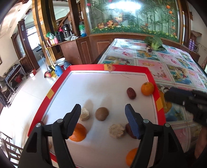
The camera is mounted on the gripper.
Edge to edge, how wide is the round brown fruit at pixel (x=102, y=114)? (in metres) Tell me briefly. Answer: Around 0.021 m, I'd say.
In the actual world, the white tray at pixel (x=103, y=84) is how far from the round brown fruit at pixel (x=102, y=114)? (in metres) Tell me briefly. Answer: Straight line: 0.093 m.
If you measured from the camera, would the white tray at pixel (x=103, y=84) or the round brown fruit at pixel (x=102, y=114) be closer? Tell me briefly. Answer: I'd say the round brown fruit.
